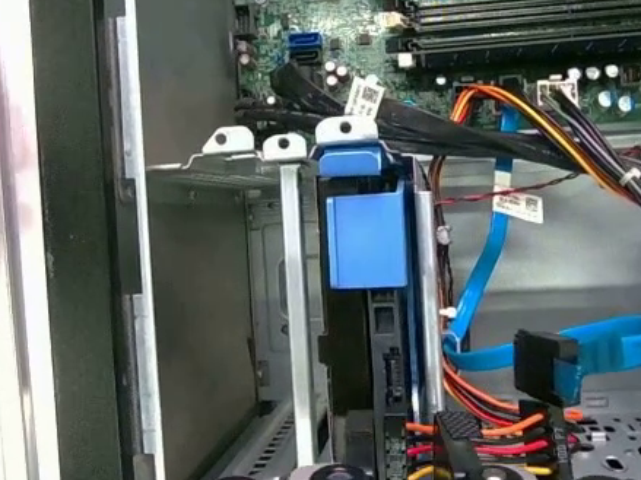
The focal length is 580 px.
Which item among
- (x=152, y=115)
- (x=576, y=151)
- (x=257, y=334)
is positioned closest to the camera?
(x=152, y=115)

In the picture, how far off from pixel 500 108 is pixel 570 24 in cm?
6.6

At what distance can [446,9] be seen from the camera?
0.28 m

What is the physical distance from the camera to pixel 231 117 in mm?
289

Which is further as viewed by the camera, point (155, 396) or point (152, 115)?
point (152, 115)

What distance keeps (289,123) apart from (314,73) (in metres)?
0.06

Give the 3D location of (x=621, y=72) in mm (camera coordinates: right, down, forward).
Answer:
(147, -82, 267)

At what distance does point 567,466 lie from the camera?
0.533 ft

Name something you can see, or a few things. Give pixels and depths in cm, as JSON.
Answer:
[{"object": "disk", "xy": [367, 240], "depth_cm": 16.2}, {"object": "metal drive cage", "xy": [218, 161], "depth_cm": 17.7}]

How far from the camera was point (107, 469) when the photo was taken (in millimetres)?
162

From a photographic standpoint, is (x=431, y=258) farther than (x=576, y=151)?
No

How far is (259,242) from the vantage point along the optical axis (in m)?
0.33

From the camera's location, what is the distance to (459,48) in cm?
28.0

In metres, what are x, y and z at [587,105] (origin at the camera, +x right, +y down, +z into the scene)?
(0.134, -0.067, 0.278)

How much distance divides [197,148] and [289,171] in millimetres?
88

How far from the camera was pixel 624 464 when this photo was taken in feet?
0.79

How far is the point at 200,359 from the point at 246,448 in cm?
4.6

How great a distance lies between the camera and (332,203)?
161mm
